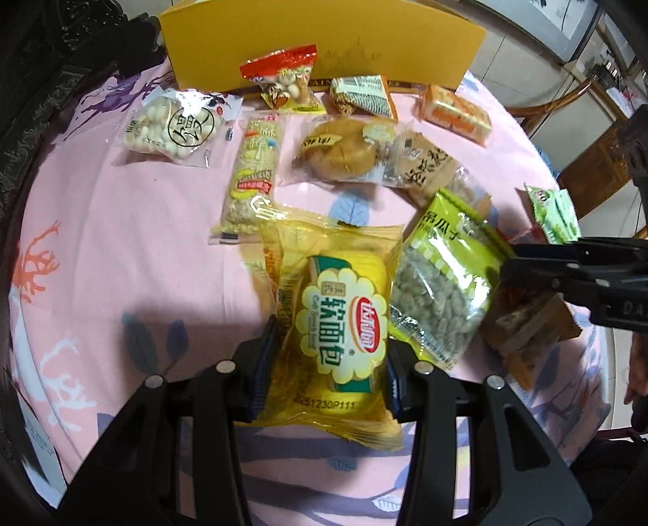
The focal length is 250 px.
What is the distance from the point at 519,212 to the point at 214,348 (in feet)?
0.927

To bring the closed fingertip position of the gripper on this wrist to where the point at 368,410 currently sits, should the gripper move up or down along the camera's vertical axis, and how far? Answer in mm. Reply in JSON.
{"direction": "down", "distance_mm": 21}

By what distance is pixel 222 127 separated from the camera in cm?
18.3

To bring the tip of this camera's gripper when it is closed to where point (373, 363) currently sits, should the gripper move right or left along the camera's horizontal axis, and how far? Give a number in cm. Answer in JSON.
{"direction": "right", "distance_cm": 1.8}

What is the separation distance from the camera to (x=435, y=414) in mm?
54

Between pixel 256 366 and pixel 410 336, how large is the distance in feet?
0.304

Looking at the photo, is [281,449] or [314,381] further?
[281,449]

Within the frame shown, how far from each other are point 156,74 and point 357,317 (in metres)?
0.436

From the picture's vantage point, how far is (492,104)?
263 millimetres

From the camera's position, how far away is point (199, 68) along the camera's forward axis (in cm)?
15.2

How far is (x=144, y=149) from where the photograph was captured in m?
0.158

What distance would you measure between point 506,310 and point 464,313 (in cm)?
4.9

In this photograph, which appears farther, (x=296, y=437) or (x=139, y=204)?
(x=139, y=204)

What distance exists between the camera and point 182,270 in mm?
142

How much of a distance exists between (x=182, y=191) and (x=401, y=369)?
18.3 centimetres

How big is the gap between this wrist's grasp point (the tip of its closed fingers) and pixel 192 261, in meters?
0.091

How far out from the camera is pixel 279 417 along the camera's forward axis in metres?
0.082

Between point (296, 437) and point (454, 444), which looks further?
point (296, 437)

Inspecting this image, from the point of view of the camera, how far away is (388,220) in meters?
0.168

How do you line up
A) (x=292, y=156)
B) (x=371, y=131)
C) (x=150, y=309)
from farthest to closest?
(x=292, y=156) → (x=371, y=131) → (x=150, y=309)

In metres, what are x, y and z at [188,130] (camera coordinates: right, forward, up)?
(-0.111, 0.164, 0.105)

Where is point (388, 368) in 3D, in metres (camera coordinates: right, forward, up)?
(0.023, 0.080, -0.039)

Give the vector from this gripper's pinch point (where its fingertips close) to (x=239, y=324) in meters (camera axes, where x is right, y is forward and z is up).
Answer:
(-0.048, 0.004, -0.004)

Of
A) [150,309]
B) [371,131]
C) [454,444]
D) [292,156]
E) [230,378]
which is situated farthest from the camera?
[292,156]

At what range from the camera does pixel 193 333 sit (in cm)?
13.0

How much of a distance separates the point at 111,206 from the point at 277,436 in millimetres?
219

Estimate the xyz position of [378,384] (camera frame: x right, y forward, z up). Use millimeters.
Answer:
(20, 80, -45)
